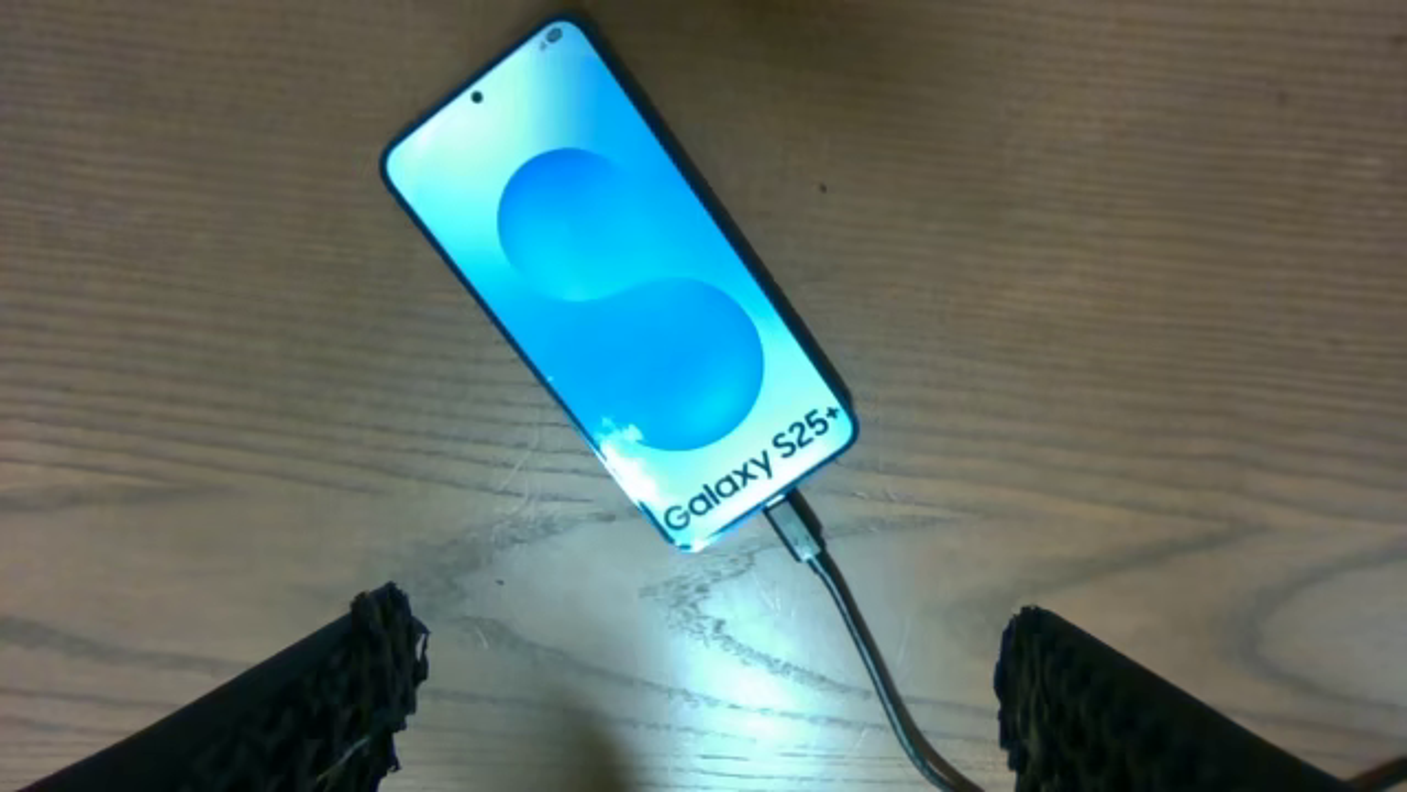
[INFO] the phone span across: 7.6 centimeters.
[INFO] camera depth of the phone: 21.1 centimeters.
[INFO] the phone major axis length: 15.6 centimeters.
